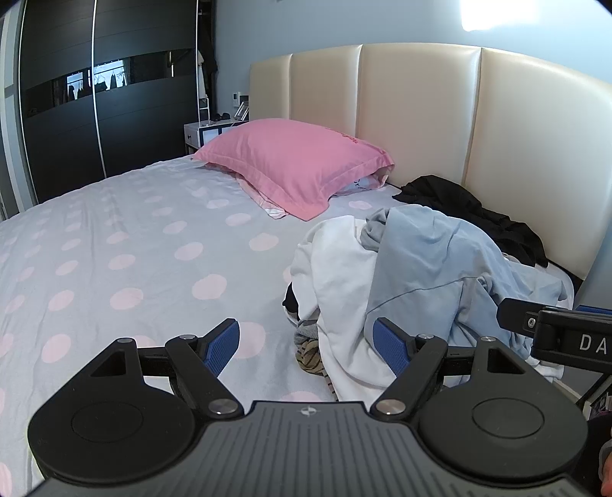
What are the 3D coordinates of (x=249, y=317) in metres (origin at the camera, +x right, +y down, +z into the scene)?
(-0.085, 0.100, 0.412)

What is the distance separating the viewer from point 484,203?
0.699 meters

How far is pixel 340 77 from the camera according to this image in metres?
0.904

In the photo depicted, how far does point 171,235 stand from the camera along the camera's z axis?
0.614m

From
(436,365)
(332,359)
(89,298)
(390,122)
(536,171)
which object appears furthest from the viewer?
(390,122)

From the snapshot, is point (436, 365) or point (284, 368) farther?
point (284, 368)

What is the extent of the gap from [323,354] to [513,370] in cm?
26.7

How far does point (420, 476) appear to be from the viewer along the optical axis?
0.036 metres

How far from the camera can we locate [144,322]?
1.310ft

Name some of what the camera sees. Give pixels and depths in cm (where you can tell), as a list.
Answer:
- small nightstand (203, 134)
- polka-dot sheet (134, 237): 61.2 cm

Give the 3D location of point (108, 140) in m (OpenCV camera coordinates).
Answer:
(-1.887, -1.045, 2.068)

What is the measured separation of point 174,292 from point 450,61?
0.889 m

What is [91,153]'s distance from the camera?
78.75 inches

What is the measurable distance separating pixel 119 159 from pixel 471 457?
3.008 metres

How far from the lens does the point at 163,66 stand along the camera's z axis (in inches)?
86.93

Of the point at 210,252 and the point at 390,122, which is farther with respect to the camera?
the point at 390,122

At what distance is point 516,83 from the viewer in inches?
18.90

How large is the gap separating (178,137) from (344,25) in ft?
6.909
